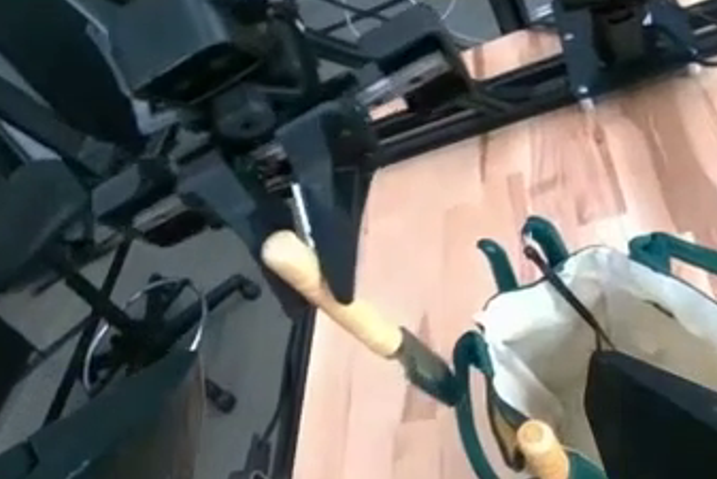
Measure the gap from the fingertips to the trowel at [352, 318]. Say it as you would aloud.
eight inches

